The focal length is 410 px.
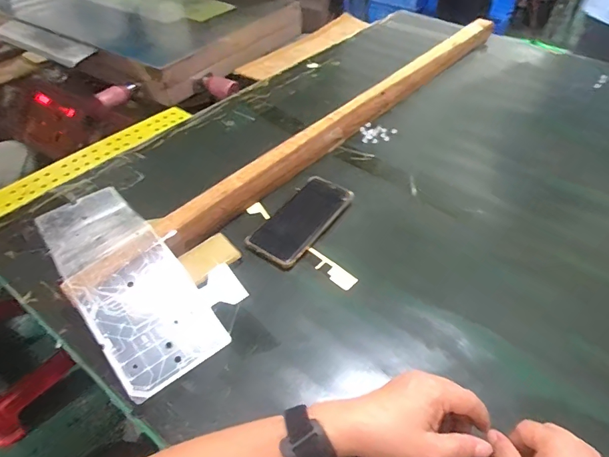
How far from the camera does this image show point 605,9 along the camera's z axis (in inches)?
41.24

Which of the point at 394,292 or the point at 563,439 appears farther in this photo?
the point at 394,292

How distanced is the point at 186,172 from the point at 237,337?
0.371m

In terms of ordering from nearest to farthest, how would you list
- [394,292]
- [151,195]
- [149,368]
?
[149,368], [394,292], [151,195]

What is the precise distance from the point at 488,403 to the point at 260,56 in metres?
0.948

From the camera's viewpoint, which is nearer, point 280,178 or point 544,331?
point 544,331

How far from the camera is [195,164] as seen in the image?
0.738 m

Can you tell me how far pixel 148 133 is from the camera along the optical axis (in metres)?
0.799

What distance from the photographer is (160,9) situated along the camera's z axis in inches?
53.27

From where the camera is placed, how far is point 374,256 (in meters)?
0.536

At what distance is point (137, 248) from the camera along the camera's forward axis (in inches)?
20.09

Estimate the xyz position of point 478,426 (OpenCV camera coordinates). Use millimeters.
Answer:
(155, 176, 359)

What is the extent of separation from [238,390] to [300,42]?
0.978 metres

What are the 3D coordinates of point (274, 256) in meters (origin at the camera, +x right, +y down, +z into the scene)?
(-0.038, 0.036, 0.531)

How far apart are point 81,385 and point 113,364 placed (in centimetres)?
87.2

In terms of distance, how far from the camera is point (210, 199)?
0.562 m

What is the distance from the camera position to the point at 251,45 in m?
1.058

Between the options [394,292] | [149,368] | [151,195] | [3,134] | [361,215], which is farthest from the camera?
[3,134]

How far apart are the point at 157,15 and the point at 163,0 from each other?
0.177 feet

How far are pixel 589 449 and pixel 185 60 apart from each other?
3.008ft

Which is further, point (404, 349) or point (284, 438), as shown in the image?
point (404, 349)

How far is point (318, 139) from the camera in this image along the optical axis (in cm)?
68.5

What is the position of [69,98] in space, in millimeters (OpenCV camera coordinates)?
(-624, -347, 1139)
